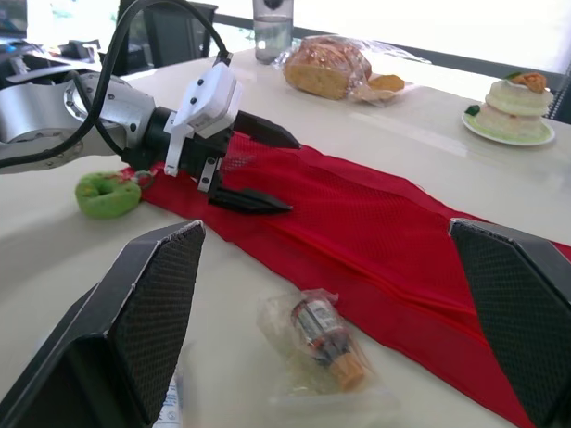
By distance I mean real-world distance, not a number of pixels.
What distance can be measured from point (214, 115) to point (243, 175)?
124 millimetres

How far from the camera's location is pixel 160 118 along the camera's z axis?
0.321 meters

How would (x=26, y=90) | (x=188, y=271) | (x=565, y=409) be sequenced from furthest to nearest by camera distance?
(x=26, y=90) > (x=188, y=271) > (x=565, y=409)

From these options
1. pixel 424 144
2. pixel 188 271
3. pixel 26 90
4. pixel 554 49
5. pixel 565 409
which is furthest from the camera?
pixel 554 49

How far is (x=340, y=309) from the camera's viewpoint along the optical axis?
10.57 inches

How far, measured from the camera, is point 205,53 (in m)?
0.931

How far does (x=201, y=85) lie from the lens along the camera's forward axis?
289 millimetres

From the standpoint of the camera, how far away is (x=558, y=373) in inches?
2.42

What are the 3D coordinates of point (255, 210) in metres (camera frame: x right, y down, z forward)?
(-0.029, -0.003, 0.347)

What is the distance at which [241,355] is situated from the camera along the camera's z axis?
24.1 cm

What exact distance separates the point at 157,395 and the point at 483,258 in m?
0.078

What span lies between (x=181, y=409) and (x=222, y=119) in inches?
8.00

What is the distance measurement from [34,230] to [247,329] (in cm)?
23.9

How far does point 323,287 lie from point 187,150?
0.164m

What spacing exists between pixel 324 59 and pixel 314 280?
42.5 cm

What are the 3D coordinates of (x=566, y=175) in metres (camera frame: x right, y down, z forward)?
(0.343, -0.047, 0.430)

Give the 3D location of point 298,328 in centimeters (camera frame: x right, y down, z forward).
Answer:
(0.9, 8.1, 25.4)

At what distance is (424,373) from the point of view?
0.231m

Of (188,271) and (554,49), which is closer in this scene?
(188,271)

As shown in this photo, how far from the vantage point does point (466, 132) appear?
1.720 ft

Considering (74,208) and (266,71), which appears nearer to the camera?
(74,208)

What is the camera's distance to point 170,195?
0.380 meters

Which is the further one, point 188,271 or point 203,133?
point 203,133
